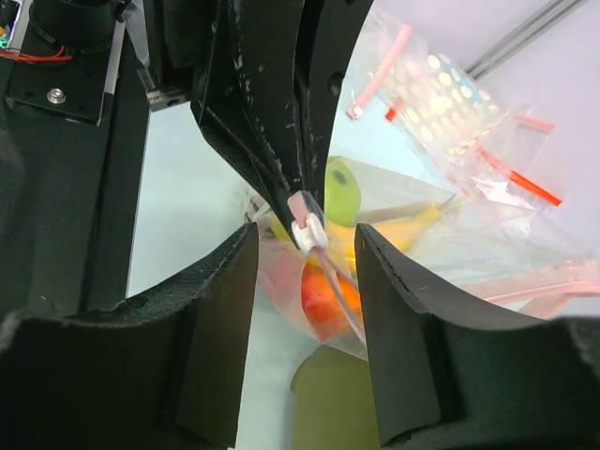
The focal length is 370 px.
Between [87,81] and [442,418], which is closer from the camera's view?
[442,418]

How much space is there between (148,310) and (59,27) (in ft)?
1.231

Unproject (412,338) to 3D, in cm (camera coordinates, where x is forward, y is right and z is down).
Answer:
(7.5, 2.2, 2.3)

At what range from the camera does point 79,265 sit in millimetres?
298

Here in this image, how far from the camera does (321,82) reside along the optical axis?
0.475 feet

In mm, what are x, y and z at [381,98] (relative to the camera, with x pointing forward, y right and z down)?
(608, 127, -212)

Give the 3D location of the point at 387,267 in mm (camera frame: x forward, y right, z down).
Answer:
(104, 23, 12)

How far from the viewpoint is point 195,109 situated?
174mm

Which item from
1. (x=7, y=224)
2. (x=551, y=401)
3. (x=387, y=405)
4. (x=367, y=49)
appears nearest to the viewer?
(x=551, y=401)

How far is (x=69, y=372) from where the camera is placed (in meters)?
0.044

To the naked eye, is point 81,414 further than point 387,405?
No

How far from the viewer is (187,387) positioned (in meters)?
0.077

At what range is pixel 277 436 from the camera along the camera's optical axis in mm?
327

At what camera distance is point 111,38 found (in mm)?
379

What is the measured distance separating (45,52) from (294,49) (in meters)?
0.340

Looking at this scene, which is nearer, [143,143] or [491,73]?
[143,143]

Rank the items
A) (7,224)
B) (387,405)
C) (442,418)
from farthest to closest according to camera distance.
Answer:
(7,224) → (387,405) → (442,418)

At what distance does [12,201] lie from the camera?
0.951 feet

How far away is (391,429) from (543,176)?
0.752 metres

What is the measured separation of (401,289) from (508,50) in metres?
0.863

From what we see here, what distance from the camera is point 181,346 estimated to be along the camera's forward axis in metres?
0.074

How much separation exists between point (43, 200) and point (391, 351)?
32.2 cm
